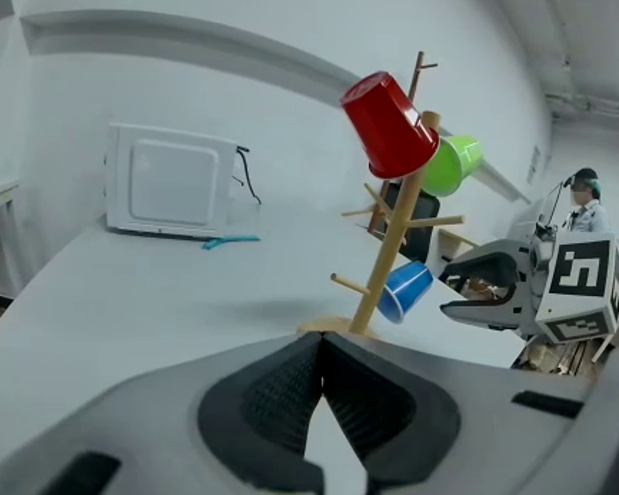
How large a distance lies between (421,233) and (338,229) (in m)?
0.913

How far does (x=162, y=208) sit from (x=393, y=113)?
0.508 meters

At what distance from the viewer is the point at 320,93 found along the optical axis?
0.958 metres

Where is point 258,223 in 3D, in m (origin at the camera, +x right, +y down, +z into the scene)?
(-0.180, -0.081, 0.739)

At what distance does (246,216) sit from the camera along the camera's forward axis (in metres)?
0.779

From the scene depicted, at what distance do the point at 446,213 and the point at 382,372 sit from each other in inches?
82.63

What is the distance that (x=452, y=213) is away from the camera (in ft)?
5.805

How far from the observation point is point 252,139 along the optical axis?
94.5 cm

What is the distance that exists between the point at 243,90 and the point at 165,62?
1.279 feet

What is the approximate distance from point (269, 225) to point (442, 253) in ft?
6.479

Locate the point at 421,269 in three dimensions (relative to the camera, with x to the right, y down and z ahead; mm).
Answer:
(156, 33, 282)

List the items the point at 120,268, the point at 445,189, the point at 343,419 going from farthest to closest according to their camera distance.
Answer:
the point at 120,268, the point at 445,189, the point at 343,419

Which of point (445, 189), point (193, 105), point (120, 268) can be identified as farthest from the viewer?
point (193, 105)

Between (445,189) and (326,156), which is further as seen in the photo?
(326,156)

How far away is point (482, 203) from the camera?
6.275 ft

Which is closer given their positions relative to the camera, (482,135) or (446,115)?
(446,115)

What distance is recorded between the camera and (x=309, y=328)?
1.113ft

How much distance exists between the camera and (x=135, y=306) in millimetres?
282

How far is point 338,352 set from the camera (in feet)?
0.327

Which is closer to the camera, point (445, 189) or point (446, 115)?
point (445, 189)

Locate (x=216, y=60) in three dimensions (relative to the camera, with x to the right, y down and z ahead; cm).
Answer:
(-43.2, -82.8, 72.2)

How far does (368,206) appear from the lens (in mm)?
1378

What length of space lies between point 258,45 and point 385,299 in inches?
43.96
